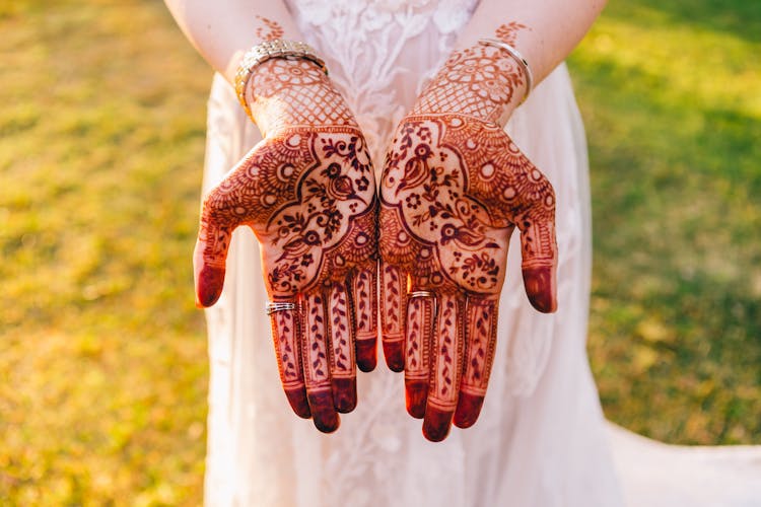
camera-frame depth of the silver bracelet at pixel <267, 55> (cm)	74
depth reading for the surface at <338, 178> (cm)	73
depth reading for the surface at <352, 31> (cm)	78
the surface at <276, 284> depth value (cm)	72
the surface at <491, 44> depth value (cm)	74
